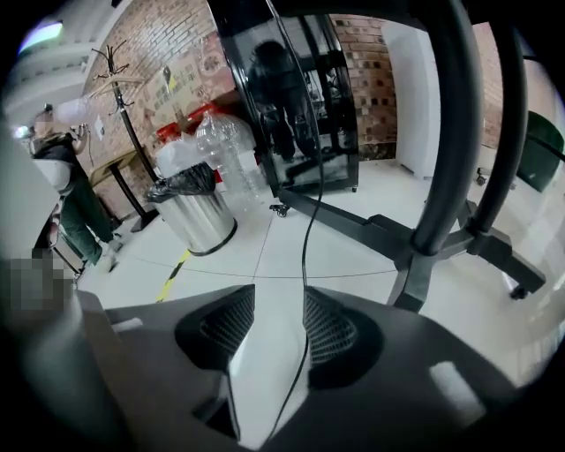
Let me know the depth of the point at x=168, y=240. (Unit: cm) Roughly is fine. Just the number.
62
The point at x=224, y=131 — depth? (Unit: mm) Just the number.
425
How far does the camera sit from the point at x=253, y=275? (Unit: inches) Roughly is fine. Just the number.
14
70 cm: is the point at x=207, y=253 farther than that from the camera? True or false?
false
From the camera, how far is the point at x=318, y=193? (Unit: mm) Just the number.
569
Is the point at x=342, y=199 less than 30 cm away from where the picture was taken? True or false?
false
